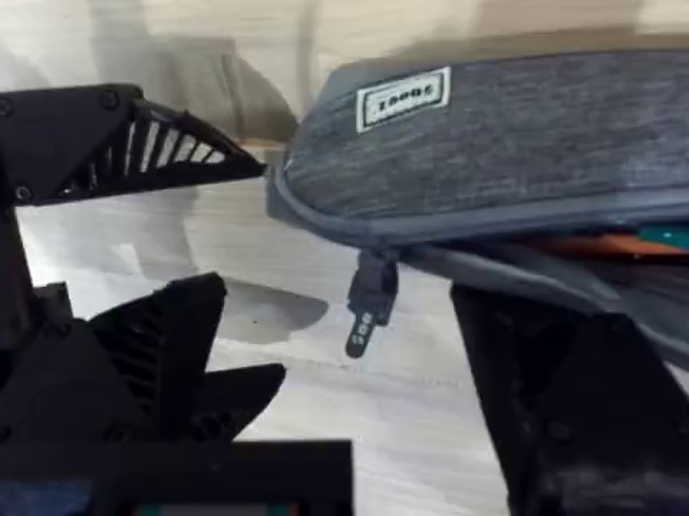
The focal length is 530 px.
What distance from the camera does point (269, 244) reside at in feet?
0.97

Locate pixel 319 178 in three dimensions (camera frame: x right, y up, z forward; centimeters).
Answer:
(-0.9, 2.9, 19.2)

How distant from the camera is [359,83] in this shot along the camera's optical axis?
0.21 metres

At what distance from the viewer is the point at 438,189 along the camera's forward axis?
16.3 cm

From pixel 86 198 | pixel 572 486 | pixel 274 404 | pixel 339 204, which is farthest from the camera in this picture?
pixel 274 404

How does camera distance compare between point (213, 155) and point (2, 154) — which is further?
point (213, 155)

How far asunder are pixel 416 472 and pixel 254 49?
0.28 m

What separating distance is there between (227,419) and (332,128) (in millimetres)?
142

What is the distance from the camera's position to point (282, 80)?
0.25m

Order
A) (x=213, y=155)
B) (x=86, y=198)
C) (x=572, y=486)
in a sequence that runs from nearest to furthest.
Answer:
(x=572, y=486)
(x=86, y=198)
(x=213, y=155)

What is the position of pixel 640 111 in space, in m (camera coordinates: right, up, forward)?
(0.083, 0.042, 0.149)

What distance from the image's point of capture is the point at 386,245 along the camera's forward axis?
167 millimetres

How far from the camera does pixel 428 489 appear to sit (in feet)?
1.16

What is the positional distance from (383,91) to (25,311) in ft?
0.52

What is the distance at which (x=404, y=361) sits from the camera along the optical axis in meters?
0.31

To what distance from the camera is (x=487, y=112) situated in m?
0.17

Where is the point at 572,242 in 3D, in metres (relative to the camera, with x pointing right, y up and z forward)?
(0.094, 0.006, 0.220)

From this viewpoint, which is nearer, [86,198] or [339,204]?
[339,204]

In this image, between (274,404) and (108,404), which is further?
(274,404)

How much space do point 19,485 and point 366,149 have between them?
140 mm

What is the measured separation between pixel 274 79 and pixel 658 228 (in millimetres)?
175

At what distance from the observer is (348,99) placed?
20.8 centimetres

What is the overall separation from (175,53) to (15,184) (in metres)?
0.11
